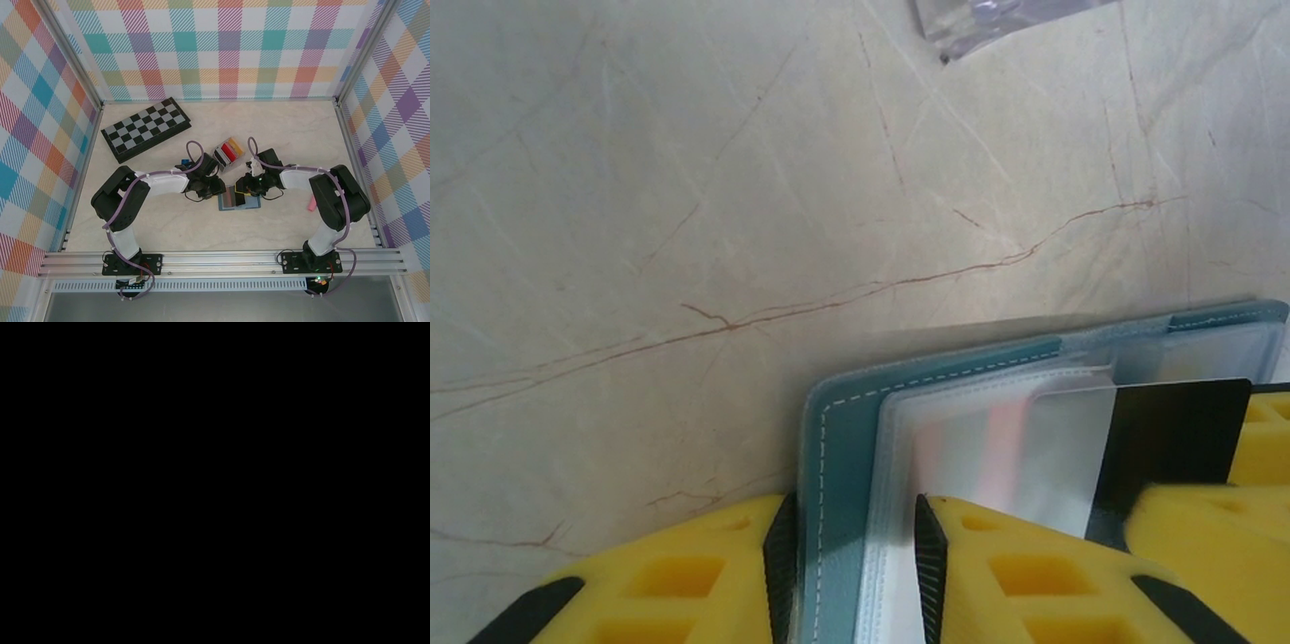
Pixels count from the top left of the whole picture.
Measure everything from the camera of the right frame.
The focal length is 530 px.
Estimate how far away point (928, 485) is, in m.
0.097
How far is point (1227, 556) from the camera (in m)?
0.092
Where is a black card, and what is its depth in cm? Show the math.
Position in the image: (1169, 443)
Opposite edges: (1107, 447), (1229, 474)
Size in the image = √((1229 - 1107)² + (474 - 447)²) = 125 px
Real size ≈ 2.8 cm
Depth = focal length · real size / size in the image = 530 · 2.8 / 125 = 11.9 cm
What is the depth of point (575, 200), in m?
0.062
